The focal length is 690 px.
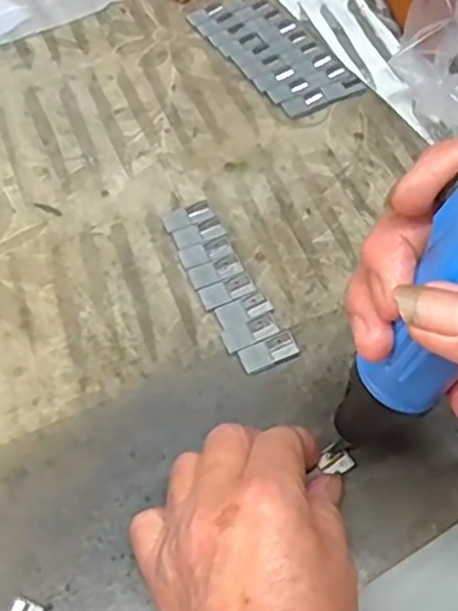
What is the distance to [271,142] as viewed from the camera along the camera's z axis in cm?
42.5

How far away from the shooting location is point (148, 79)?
456 millimetres

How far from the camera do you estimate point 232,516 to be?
0.250 meters

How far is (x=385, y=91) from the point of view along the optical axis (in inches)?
17.68

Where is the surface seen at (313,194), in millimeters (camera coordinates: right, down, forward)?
(50, -65, 404)

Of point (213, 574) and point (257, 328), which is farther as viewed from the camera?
point (257, 328)

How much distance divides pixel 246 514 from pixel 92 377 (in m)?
0.131

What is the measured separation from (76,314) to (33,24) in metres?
0.236

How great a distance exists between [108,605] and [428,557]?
0.441 ft

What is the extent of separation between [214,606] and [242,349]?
13.4 centimetres

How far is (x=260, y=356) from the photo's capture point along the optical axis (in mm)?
348

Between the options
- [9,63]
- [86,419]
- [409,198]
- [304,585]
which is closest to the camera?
[409,198]

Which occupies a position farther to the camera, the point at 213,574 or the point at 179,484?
the point at 179,484

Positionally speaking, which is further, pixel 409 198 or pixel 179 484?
pixel 179 484

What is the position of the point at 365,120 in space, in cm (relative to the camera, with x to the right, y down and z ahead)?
(8.8, -11.9, 43.5)

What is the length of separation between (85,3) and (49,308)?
248 millimetres

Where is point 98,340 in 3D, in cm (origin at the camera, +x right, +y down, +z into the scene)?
(-6.6, 1.7, 36.0)

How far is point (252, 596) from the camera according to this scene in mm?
239

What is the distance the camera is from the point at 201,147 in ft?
1.391

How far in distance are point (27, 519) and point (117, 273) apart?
130 mm

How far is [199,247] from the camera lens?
15.04 inches

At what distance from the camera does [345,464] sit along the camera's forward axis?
31.7cm

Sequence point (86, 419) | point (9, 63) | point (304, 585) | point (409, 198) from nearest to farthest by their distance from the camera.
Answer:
point (409, 198), point (304, 585), point (86, 419), point (9, 63)
